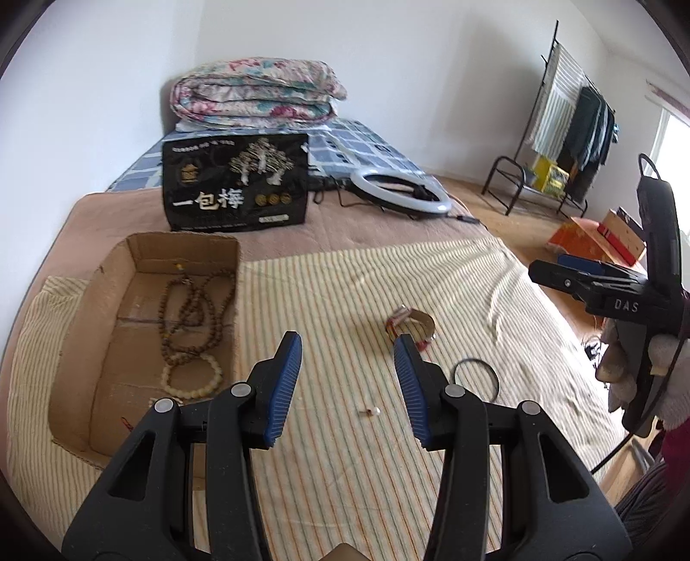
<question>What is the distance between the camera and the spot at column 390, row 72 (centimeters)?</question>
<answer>131.2 cm</answer>
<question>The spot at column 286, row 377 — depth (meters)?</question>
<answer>0.091 m</answer>
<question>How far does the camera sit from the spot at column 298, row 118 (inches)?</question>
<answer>39.2 in</answer>
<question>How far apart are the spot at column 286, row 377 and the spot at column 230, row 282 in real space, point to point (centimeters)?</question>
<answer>24.7 cm</answer>
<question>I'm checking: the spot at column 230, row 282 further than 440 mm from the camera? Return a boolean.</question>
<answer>false</answer>
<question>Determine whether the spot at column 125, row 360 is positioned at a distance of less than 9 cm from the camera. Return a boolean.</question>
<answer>false</answer>
